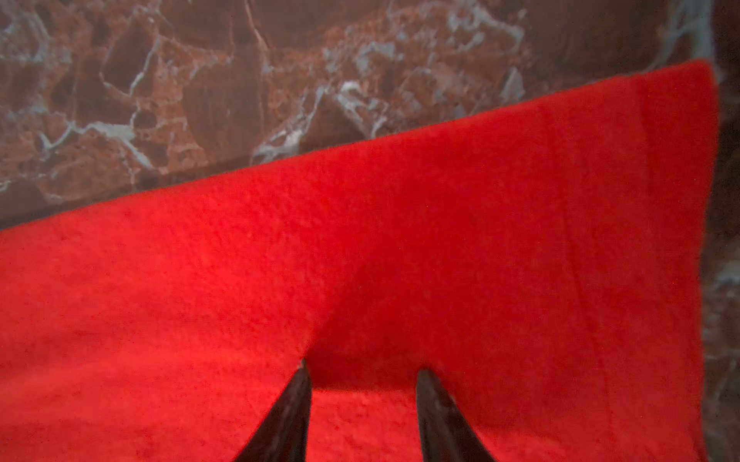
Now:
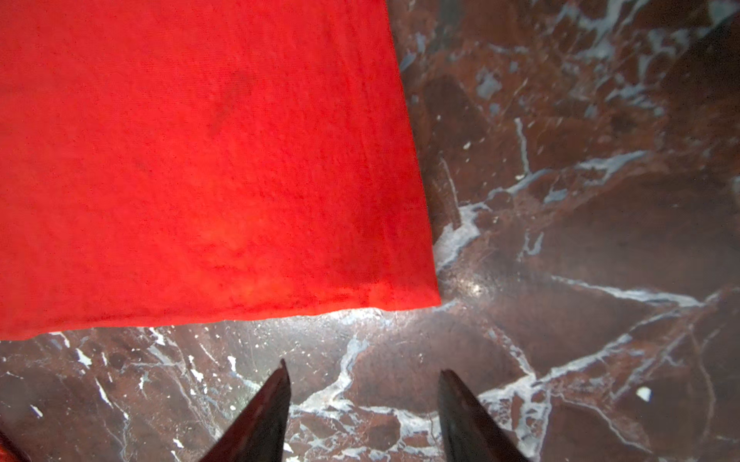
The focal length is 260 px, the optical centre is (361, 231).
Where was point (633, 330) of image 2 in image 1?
out of view
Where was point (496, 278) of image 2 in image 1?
out of view
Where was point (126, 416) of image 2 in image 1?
out of view
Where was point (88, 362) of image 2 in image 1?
out of view
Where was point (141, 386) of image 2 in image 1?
out of view
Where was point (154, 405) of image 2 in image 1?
out of view
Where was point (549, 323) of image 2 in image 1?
out of view
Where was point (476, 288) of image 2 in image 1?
out of view
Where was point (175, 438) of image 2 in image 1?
out of view
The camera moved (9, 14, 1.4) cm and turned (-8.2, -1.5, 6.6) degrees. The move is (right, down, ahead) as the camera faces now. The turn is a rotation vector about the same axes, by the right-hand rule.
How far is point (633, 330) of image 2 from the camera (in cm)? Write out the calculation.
Same point in image 1: out of view, so can't triangulate
Depth by eye ≈ 11.2 cm
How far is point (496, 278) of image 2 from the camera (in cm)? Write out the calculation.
Same point in image 1: out of view, so can't triangulate
Depth by eye ≈ 11.4 cm
